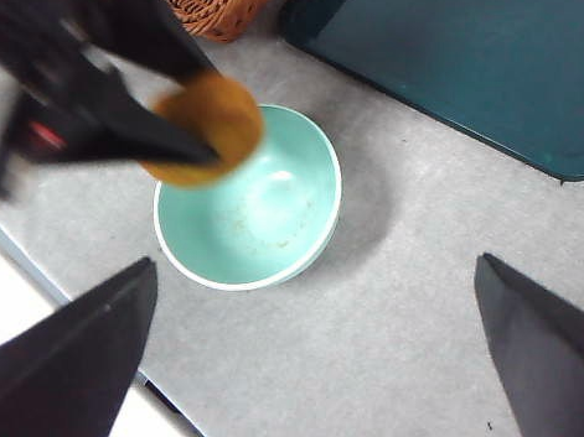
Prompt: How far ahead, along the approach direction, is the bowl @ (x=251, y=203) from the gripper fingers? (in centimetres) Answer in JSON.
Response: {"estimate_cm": 25.2}

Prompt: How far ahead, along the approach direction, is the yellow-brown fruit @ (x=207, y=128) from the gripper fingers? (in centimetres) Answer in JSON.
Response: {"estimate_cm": 14.8}

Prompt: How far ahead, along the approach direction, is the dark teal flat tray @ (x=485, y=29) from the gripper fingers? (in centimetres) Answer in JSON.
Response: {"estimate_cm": 30.9}

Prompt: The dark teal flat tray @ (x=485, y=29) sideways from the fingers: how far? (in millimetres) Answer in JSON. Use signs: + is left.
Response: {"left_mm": -124}

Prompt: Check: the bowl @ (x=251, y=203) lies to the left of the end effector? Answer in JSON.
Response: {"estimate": true}

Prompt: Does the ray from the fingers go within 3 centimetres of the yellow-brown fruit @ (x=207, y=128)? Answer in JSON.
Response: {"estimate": false}

